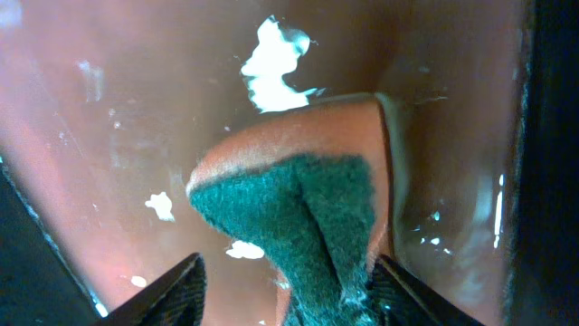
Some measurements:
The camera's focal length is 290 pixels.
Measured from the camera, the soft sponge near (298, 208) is 82 mm away.
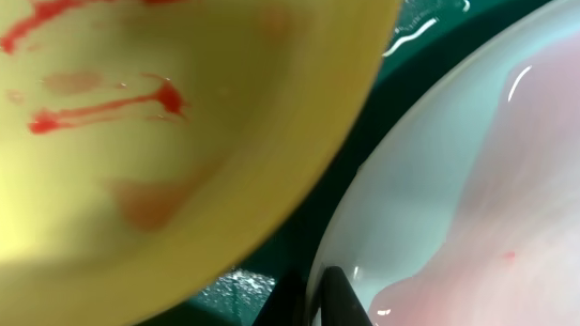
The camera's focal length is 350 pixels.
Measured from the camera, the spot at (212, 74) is 72 mm away.
